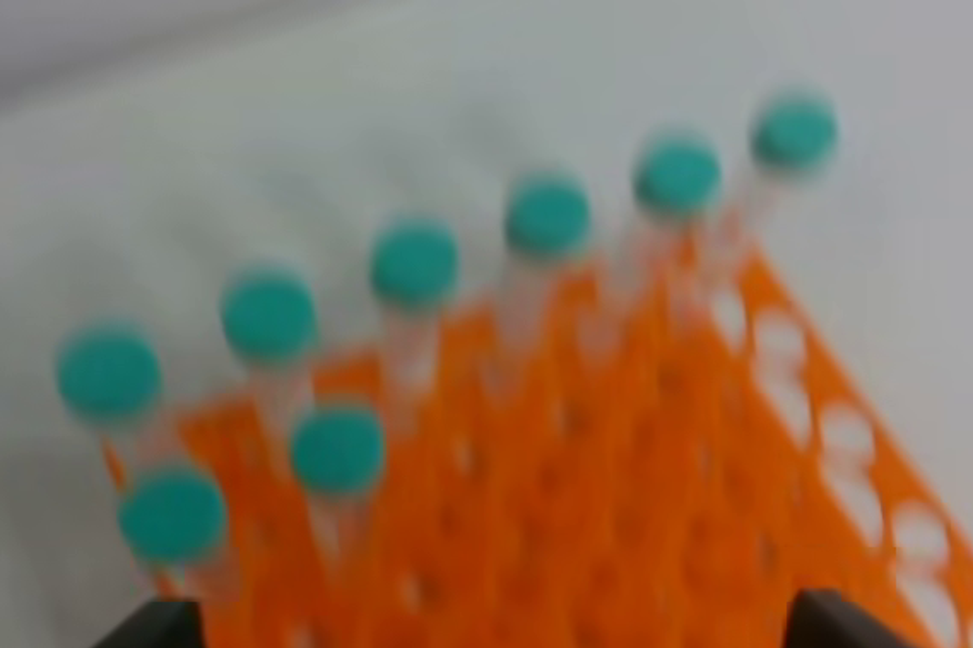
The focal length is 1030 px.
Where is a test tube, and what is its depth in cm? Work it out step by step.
Position in the image: (339, 445)
Edges: (300, 482), (377, 482)
Span in pixels = 377 - 300 = 77 px
Actual span ~ 1.9 cm
Depth = focal length * actual span / span in pixels = 1030 * 1.9 / 77 = 25.4 cm
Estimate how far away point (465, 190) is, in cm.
38.4
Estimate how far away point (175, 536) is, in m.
0.23
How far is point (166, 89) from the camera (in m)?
0.39
